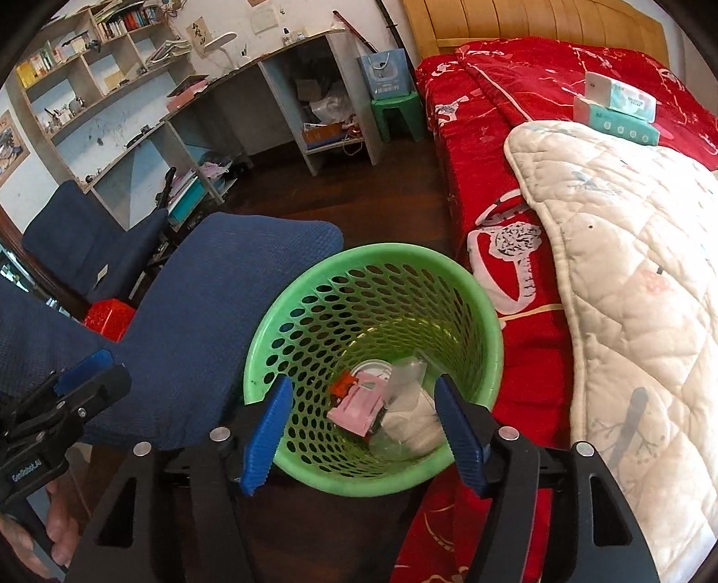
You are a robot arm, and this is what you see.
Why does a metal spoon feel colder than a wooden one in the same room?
Metal conducts heat away from your hand faster than wood does.

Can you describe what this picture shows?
A gripper with blue-tipped jaws is held over a green basket with a few items inside, between a dark blue seat and a bed with red bedding.

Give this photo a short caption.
Gripper over a basket in a bedroom

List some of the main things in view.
Bed, quilt, basket, chair, desk, shelves, books, tissue packs, gripper

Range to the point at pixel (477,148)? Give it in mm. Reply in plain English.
About 414 mm from the camera.

